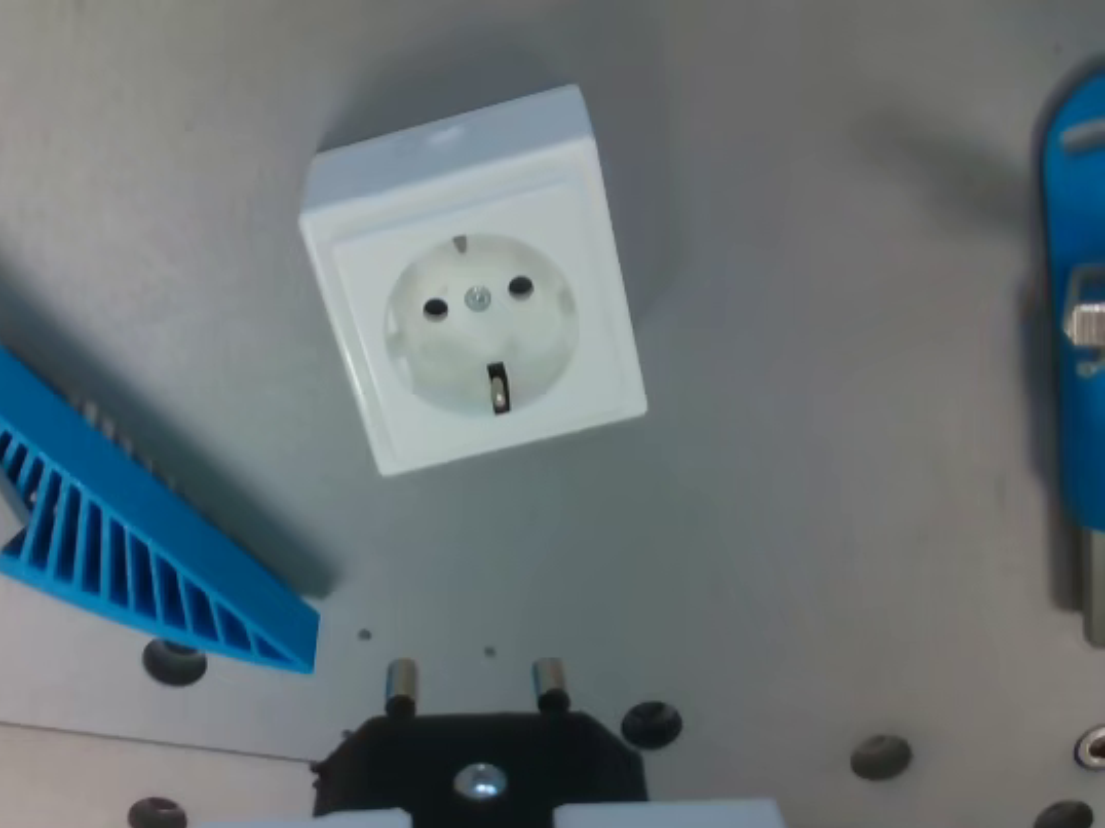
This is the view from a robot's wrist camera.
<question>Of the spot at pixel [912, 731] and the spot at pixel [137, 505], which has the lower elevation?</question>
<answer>spot at pixel [912, 731]</answer>
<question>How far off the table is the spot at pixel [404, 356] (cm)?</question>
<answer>4.5</answer>
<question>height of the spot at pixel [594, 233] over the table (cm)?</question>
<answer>4.9</answer>
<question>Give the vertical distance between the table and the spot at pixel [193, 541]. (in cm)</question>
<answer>2.2</answer>
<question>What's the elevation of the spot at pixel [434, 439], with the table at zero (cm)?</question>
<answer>5.0</answer>
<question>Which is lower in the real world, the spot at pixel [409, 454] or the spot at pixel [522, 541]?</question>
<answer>spot at pixel [522, 541]</answer>
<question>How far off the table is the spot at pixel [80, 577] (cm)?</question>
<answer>3.4</answer>
